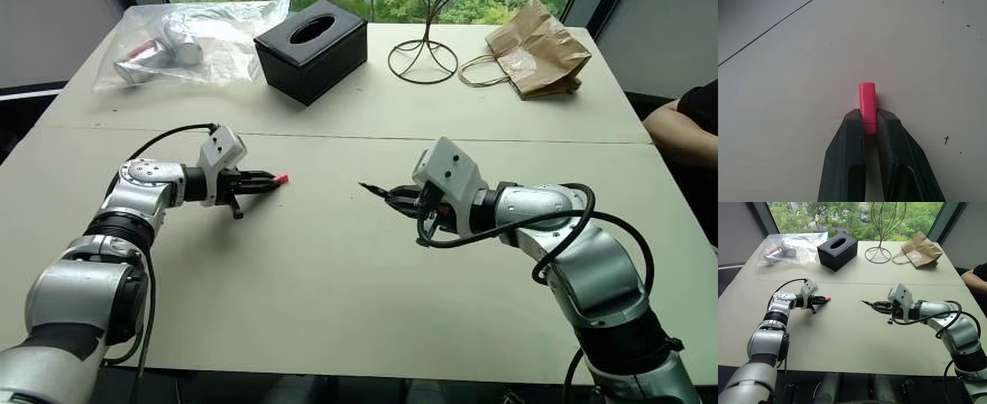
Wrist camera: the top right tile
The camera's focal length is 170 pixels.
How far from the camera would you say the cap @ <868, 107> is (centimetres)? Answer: 9.5 centimetres
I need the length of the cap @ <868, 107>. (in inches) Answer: 1.2 inches
